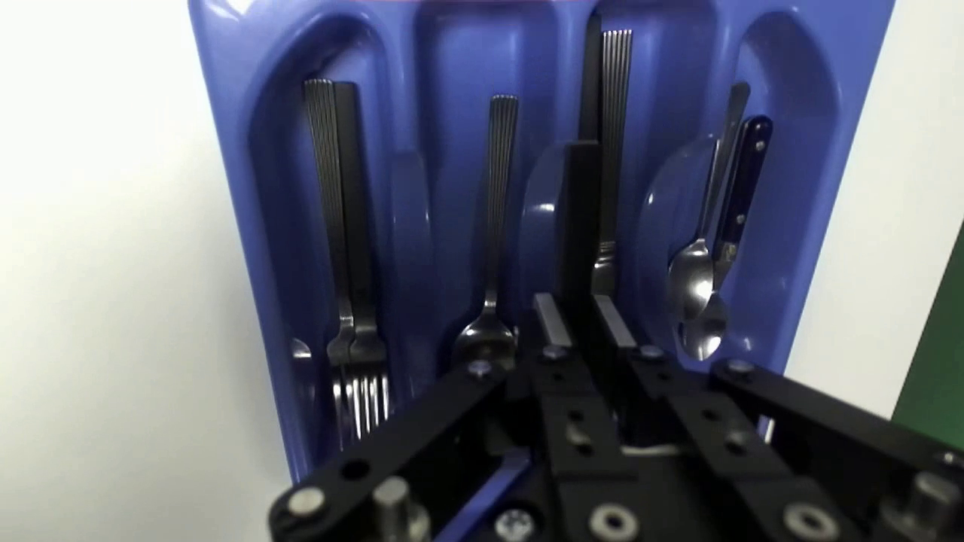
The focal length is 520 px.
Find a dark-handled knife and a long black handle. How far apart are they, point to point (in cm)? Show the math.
Dark-handled knife: pixel (758, 126), depth ≈ 27.6 cm
Long black handle: pixel (346, 91), depth ≈ 24.2 cm
Difference across the image ≈ 21.2 cm
Depth difference = 27.6 − 24.2 = 3.4 cm
Distance = √(difference across the image² + depth difference²) = √(21.2² + 3.4²) = 21.5 cm
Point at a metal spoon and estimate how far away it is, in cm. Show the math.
Position in the image: (704, 330)
Edge pixels: (693, 358), (769, 119)
Size in pixels = √((769 − 693)² + (358 − 119)²) = 251 px
Physical size ≈ 14.3 cm
Depth = focal length × physical size / size in pixels = 520 × 14.3 / 251 = 29.6 cm
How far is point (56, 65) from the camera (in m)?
0.225
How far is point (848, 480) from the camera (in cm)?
10.0
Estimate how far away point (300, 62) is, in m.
0.221
